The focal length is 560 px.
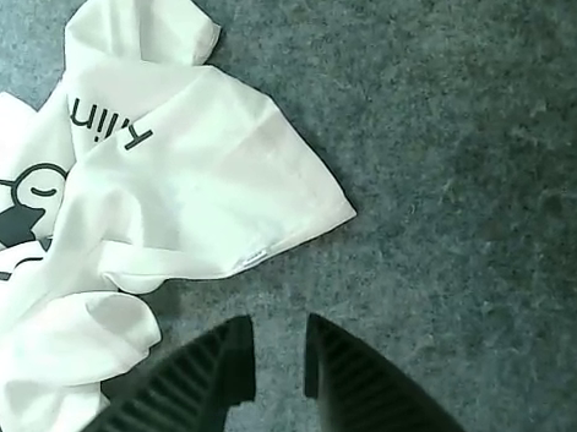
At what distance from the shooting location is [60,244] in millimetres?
246

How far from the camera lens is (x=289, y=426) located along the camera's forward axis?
26.2cm

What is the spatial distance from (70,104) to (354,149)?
13.4cm

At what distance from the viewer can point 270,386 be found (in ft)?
0.864

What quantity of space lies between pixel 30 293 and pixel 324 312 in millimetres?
134

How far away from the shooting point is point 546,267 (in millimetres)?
254

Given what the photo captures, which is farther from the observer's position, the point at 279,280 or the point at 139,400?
the point at 279,280

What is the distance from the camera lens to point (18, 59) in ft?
0.958

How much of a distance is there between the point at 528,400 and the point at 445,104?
142mm

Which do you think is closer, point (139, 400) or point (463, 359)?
point (139, 400)

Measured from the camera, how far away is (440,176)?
25.4 centimetres

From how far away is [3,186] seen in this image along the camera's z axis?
25.8 centimetres

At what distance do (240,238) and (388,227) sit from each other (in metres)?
0.068

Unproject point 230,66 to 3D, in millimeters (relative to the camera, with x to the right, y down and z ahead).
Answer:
(-28, -72, 271)

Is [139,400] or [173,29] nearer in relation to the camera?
[139,400]

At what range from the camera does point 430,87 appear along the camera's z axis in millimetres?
254

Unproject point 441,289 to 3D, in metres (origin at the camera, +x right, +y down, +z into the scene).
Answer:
(0.070, 0.034, 0.258)
